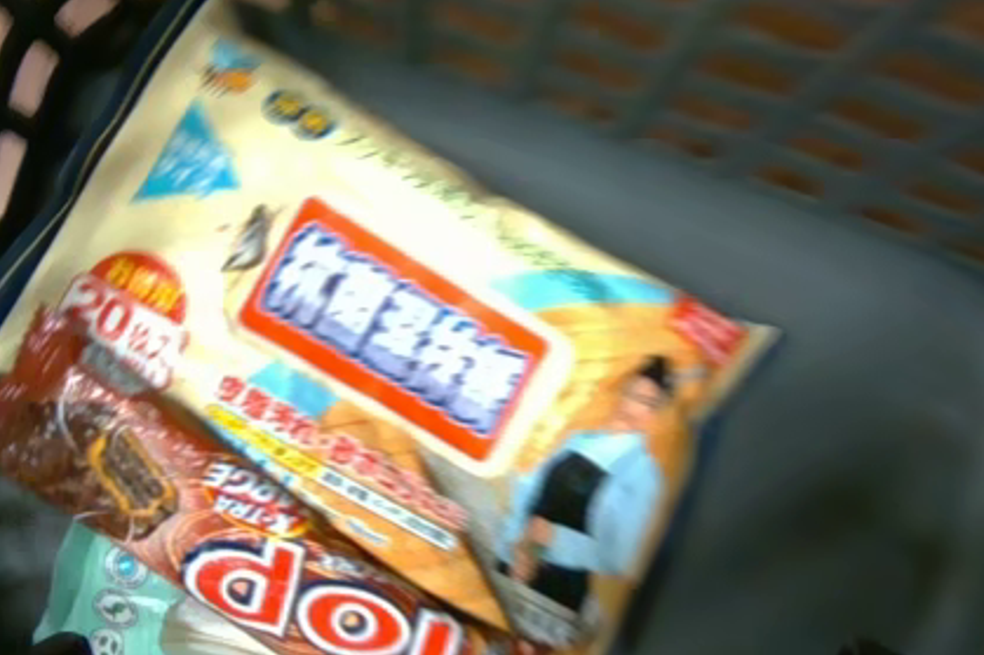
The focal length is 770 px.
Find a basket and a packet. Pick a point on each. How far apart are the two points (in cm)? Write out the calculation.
Basket: pixel (888, 163), depth ≈ 21.1 cm
Packet: pixel (456, 374), depth ≈ 22.5 cm
Offset in the image plane ≈ 13.4 cm
Depth offset = 22.5 - 21.1 = 1.4 cm
Straight-line distance = √(offset in the image plane² + depth offset²) = √(13.4² + 1.4²) = 13.5 cm
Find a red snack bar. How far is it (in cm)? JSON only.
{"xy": [69, 426], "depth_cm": 20.7}
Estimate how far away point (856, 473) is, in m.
0.271
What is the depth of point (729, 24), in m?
0.177
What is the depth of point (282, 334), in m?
0.215
